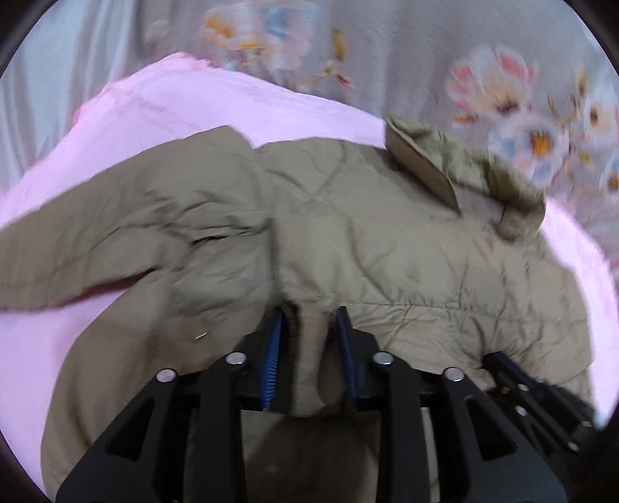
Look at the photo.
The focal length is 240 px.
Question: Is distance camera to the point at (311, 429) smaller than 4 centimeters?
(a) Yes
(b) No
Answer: b

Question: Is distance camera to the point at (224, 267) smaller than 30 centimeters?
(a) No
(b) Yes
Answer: b

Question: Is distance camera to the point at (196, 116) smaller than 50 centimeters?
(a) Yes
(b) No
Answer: a

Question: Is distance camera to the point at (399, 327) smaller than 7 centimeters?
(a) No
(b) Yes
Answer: a

